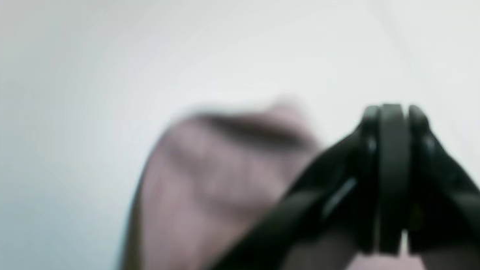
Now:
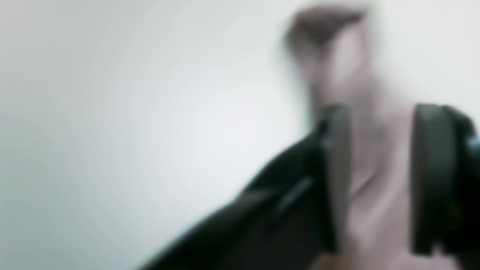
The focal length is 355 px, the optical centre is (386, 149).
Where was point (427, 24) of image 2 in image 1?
[434, 54]
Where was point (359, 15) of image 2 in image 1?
moved
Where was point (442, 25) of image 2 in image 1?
[448, 58]
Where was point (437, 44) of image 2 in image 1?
[442, 76]
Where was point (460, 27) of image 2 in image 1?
[465, 63]
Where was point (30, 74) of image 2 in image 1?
out of view
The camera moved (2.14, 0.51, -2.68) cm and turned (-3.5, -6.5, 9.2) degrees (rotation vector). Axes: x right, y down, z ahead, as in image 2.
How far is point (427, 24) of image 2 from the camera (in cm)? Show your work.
Match in image 1: (434, 54)
Lens distortion: small
Corrected for the turn = (434, 54) rotated by (3.5, 6.5, -9.2) degrees = (459, 18)
Disparity in x = 459 − 427 = 32 px
Pixels from centre = 459 − 386 = 73 px
Depth = (focal length × move right − pixels from centre × move ahead) ÷ disparity = (355 × 2.14 − 73 × (-2.68)) ÷ 32 = (759.7 − (-195.64)) ÷ 32 = 955.34 ÷ 32 = 29.9 cm
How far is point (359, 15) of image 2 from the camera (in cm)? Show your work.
Match in image 1: it moved, so can't triangulate
Depth by eye ≈ 27.2 cm
